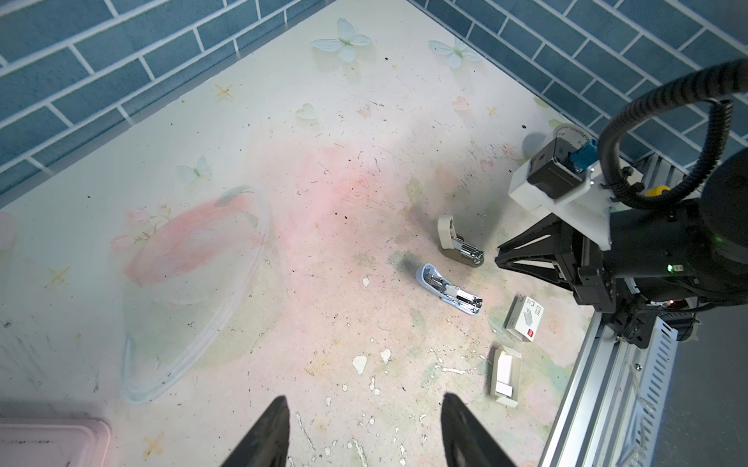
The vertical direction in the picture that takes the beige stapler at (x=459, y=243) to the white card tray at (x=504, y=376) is down.
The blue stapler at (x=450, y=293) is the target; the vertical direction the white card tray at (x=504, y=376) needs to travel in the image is up.
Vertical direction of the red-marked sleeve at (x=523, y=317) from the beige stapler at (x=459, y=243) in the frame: down
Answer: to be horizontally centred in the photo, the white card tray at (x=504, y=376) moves left.
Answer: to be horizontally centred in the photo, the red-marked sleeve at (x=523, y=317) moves left.
